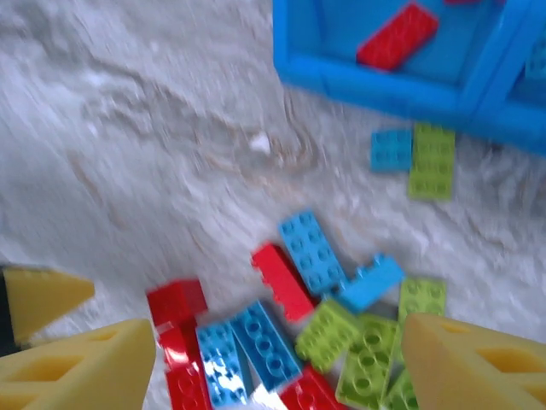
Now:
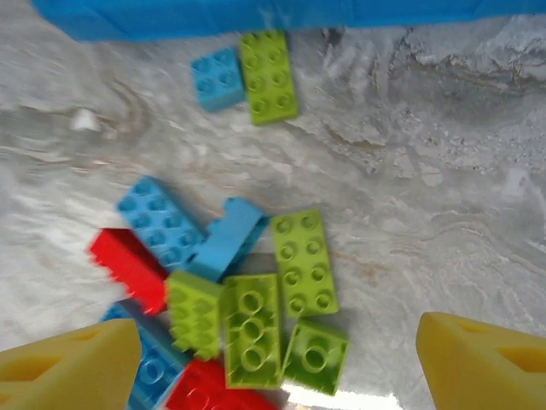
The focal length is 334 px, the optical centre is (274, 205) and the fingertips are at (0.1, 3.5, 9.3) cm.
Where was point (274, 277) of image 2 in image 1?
[397, 326]
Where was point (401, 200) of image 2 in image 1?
[517, 299]
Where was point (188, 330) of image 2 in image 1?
[315, 344]
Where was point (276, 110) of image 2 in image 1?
[433, 193]
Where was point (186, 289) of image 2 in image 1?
[336, 316]
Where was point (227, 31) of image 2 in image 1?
[414, 119]
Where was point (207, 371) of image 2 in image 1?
[319, 380]
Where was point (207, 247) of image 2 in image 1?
[354, 287]
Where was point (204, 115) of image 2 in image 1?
[365, 174]
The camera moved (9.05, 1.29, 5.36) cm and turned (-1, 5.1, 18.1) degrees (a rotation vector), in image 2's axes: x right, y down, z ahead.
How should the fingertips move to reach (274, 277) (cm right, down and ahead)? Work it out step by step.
Match in image 1: (397, 326)
Lens distortion: small
Without the rotation = (397, 326) rotated by (1, -5.1, -18.1) degrees = (393, 278)
Disparity in x = 393 − 274 = 119 px
Pixels from centre = 393 − 274 = 119 px
Depth = (focal length × move right − pixels from centre × move ahead) / disparity = (334 × 9.05 − 119 × 5.36) / 119 = (3022.7 − 637.84) / 119 = 2384.86 / 119 = 20.0 cm
Right of the camera = (x − centre x) × depth / focal length = (274 − 274) × 20.0 / 334 = 0.0 cm
Down from the camera = (y − centre y) × depth / focal length = (277 − 205) × 20.0 / 334 = 4.3 cm
Offset = (right, down, depth) − fingertips = (0.0, 4.3, 20.0) − (0.1, 3.5, 9.3) = (-0.1, 0.8, 10.7) cm
Is that point where the fingertips would close? no
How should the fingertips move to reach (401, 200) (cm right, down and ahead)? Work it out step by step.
Match in image 1: (517, 299)
Lens distortion: small
Without the rotation = (517, 299) rotated by (1, -5.1, -18.1) degrees = (489, 217)
Disparity in x = 489 − 401 = 88 px
Pixels from centre = 489 − 274 = 215 px
Depth = (focal length × move right − pixels from centre × move ahead) / disparity = (334 × 9.05 − 215 × 5.36) / 88 = (3022.7 − 1152.4) / 88 = 1870.3 / 88 = 21.3 cm
Right of the camera = (x − centre x) × depth / focal length = (401 − 274) × 21.3 / 334 = 8.1 cm
Down from the camera = (y − centre y) × depth / focal length = (200 − 205) × 21.3 / 334 = -0.3 cm
Offset = (right, down, depth) − fingertips = (8.1, -0.3, 21.3) − (0.1, 3.5, 9.3) = (8.0, -3.8, 12.0) cm
Is that point where the fingertips would close? no
